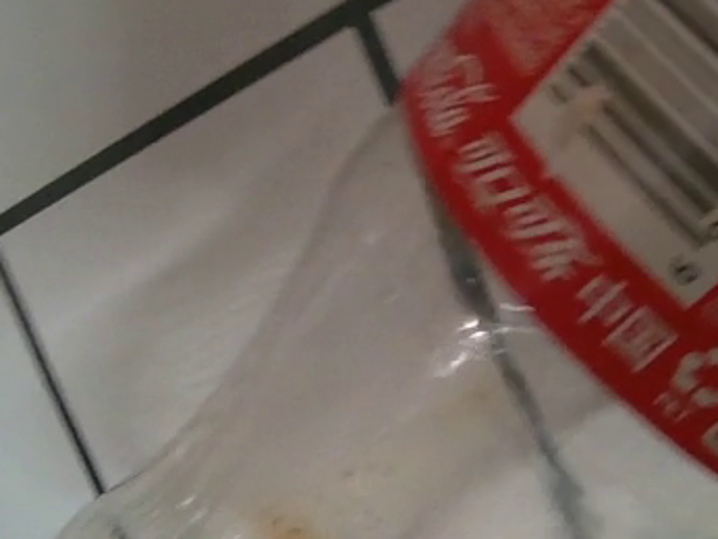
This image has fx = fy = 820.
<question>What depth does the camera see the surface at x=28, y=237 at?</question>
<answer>About 17.3 centimetres.</answer>
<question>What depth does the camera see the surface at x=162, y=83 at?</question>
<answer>About 15.0 centimetres.</answer>
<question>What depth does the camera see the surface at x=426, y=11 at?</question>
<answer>About 12.5 centimetres.</answer>
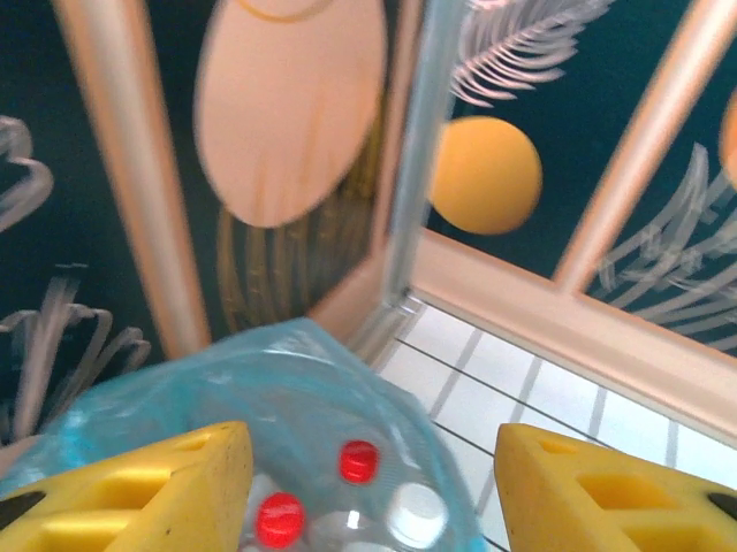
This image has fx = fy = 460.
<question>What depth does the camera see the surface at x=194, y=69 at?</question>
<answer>About 28.3 centimetres.</answer>
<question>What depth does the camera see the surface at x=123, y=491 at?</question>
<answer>About 7.2 centimetres.</answer>
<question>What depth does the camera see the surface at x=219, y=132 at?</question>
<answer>About 32.4 centimetres.</answer>
